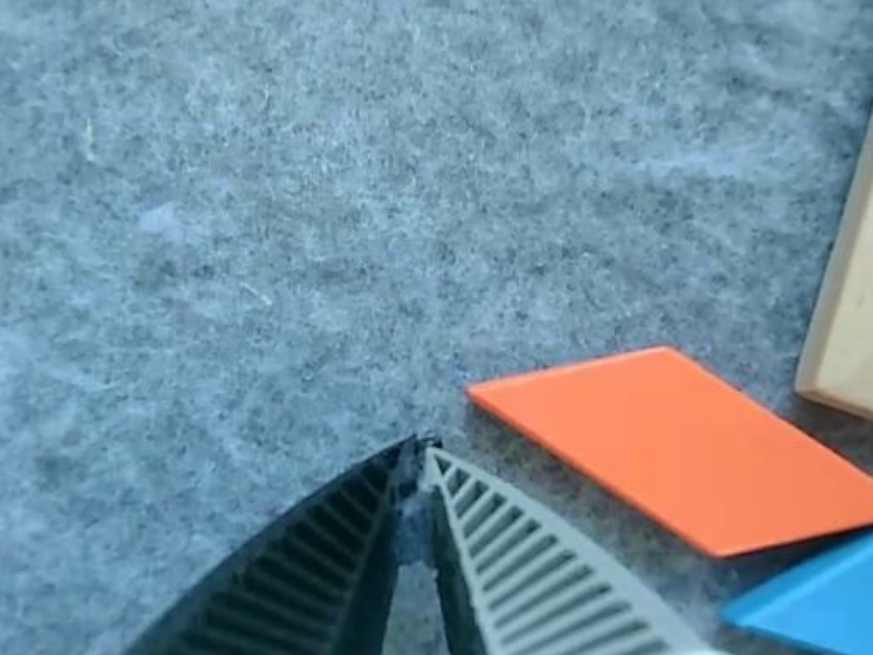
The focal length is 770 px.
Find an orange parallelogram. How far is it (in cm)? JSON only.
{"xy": [671, 443], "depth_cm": 12.4}
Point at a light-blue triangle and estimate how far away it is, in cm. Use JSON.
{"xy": [858, 606], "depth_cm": 12.2}
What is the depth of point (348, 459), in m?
0.131
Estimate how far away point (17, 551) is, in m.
0.129
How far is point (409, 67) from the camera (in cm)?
13.7
